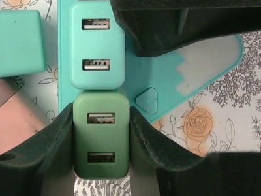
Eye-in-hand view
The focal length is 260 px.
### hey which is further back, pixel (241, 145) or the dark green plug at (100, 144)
Given pixel (241, 145) and the dark green plug at (100, 144), the farther one from the lens is pixel (241, 145).

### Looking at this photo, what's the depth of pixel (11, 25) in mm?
From the lens, pixel (11, 25) is about 145 mm away.

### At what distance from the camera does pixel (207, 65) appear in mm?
In this image, the depth of pixel (207, 65) is roughly 162 mm.

